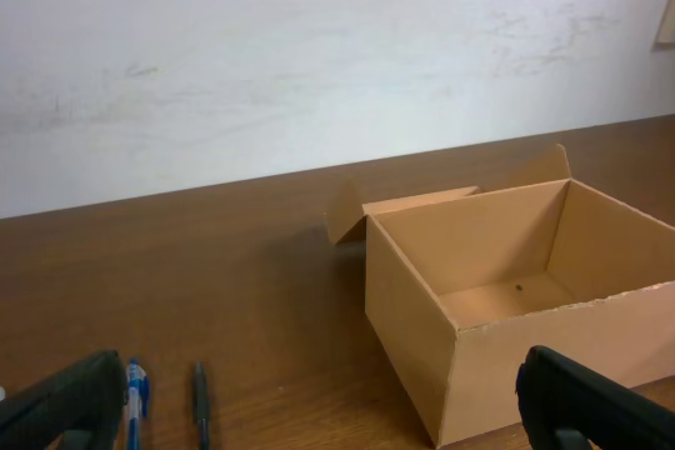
- the dark pen seen at (200,386) side relative to gripper (left/right): left
- lateral correction for the blue pen seen at (136,375): left: 5.7 inches
- the dark pen seen at (200,386) offset from the jaw tips along pointing direction: 5.7 inches
